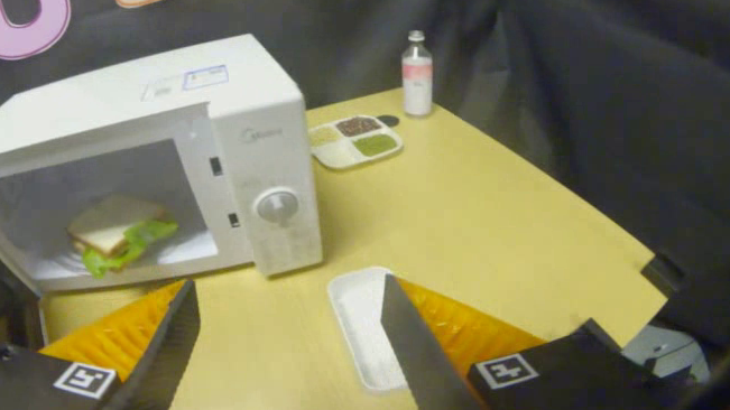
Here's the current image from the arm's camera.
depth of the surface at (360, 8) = 64.2 centimetres
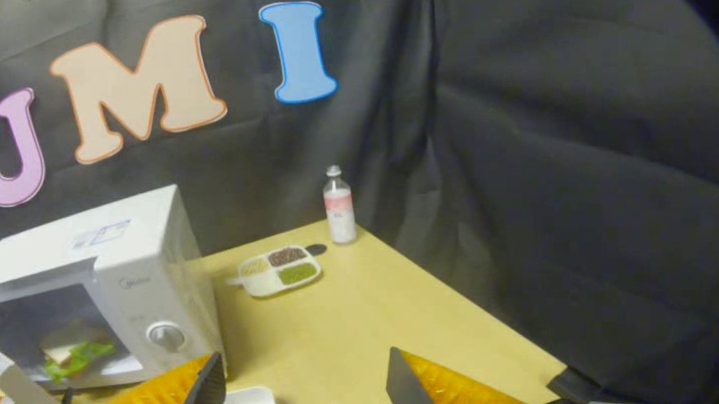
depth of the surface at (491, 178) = 81.1 centimetres
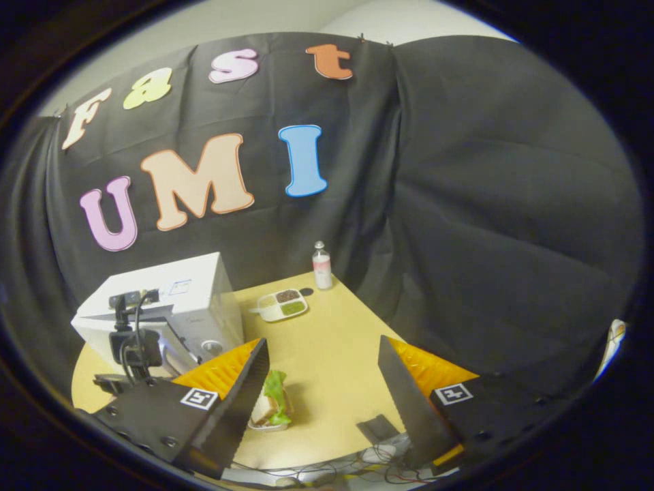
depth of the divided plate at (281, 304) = 67.5 centimetres
